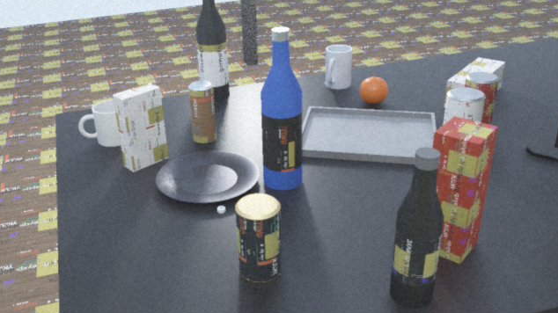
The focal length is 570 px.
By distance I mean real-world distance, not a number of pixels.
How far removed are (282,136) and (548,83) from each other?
2.866 feet

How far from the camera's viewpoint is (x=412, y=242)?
2.520 feet

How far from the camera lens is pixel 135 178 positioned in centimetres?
114.9

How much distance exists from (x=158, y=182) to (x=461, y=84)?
0.747 m

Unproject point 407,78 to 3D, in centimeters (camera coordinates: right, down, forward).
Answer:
(34.9, -21.4, 160.5)

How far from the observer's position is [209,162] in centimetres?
118.9

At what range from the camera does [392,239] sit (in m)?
0.960

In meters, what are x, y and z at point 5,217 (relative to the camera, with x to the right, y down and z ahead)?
(-1.151, 0.258, 2.350)

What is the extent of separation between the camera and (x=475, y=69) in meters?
1.454

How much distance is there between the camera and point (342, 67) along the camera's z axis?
1521 millimetres

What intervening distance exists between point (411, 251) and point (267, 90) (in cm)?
39.7

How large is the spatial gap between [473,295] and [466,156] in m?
0.201

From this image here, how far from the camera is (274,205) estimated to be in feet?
2.730

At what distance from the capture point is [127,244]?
0.952m

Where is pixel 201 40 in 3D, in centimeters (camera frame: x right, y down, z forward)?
(-19.5, -29.1, 142.3)

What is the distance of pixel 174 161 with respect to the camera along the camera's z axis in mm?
1181
